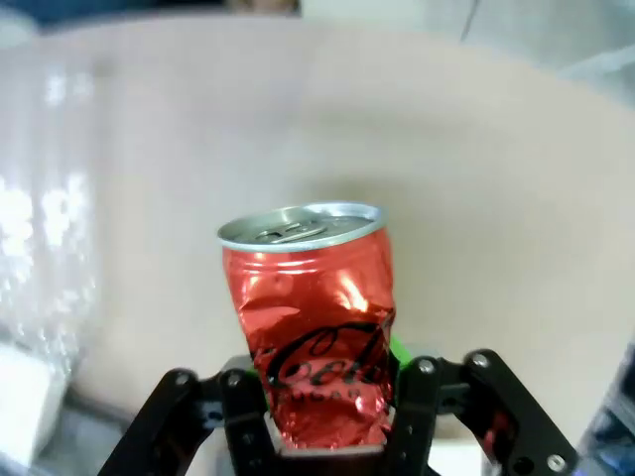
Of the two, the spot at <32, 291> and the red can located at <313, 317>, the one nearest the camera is the red can located at <313, 317>.
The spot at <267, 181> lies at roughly 0.22 m from the camera.
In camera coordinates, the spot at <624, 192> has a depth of 0.20 m.
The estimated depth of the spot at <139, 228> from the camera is 0.22 m.
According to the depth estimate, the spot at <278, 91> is 0.20 m from the camera.
